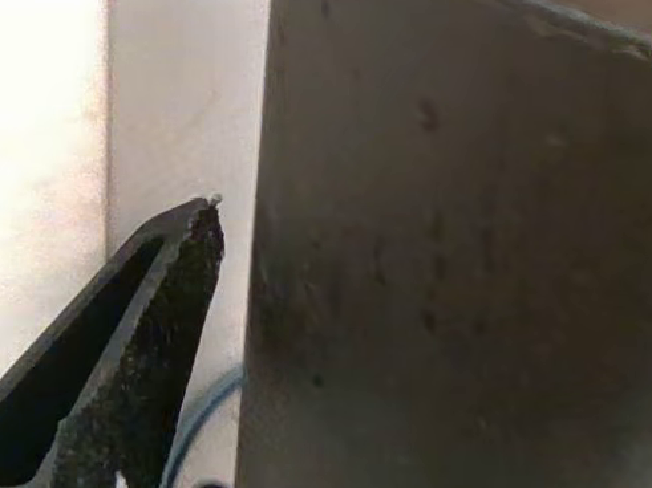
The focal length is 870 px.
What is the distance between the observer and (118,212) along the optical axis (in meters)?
0.130

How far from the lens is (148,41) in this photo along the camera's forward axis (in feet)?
0.384

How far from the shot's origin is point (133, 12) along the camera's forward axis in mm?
114

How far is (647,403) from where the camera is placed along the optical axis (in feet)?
0.329

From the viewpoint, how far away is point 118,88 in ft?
0.388

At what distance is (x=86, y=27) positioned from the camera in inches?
4.34

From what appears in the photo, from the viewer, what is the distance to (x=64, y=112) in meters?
0.116

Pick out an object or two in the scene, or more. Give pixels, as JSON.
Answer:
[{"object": "cup", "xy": [513, 304]}]
